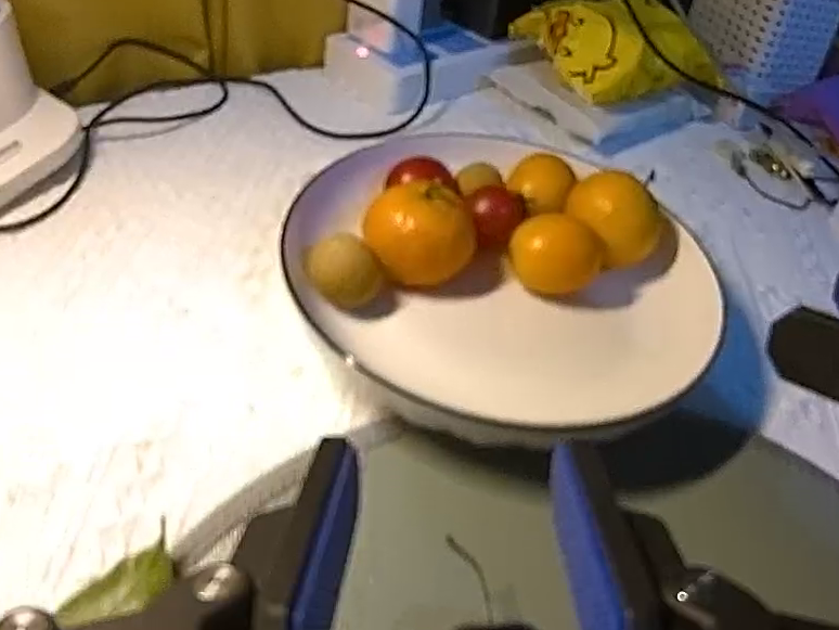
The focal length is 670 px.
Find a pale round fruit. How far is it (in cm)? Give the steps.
Location: (343, 267)
Edges: (321, 239), (367, 303)
Size in pixels = sqrt((367 - 321)**2 + (303 - 239)**2) = 79 px
Actual size ~ 2.9 cm
Depth = focal length * actual size / size in pixels = 670 * 2.9 / 79 = 24.6 cm
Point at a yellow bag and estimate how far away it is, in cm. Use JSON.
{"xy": [595, 47], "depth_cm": 38.1}
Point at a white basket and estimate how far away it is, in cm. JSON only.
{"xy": [770, 31], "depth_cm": 43.1}
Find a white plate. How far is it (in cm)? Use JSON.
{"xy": [481, 360], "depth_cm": 24.6}
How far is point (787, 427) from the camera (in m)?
0.251
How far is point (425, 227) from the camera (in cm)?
25.0
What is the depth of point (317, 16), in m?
0.390
